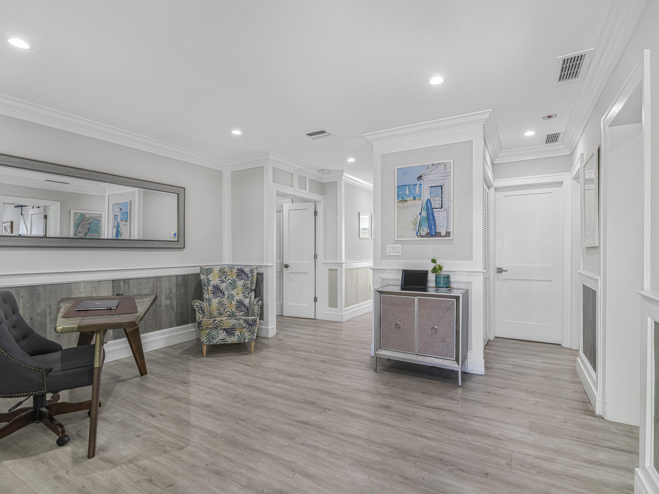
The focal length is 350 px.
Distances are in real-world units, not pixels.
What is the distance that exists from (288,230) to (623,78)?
5.15 metres

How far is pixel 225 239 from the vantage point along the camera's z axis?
5336 mm

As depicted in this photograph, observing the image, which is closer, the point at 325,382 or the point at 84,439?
the point at 84,439

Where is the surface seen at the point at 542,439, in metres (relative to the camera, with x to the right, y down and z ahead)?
(1.41, 1.28, 2.34)

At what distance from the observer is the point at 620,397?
2.57m

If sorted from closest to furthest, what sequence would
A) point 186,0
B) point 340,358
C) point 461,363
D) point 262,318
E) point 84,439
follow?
1. point 186,0
2. point 84,439
3. point 461,363
4. point 340,358
5. point 262,318

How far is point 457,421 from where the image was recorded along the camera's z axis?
258cm

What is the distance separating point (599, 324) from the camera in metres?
2.74

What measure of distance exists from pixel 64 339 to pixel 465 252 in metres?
4.22

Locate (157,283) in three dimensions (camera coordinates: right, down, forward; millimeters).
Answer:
(-2200, 472, 4352)

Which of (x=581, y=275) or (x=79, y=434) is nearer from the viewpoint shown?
(x=79, y=434)

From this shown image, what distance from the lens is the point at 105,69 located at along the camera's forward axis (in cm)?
261

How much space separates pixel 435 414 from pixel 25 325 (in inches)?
126

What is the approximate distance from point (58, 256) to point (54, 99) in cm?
150

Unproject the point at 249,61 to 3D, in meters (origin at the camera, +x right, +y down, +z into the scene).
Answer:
(-0.60, -1.38, 2.55)

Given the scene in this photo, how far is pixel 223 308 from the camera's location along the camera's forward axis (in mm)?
4577

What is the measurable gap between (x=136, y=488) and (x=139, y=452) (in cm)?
37

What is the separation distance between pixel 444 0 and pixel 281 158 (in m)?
3.47

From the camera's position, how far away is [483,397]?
3002 millimetres

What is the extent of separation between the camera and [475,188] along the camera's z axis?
142 inches

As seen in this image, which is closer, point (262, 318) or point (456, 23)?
point (456, 23)

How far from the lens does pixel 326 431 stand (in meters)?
2.42

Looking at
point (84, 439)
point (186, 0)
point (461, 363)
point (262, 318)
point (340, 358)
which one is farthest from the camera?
point (262, 318)
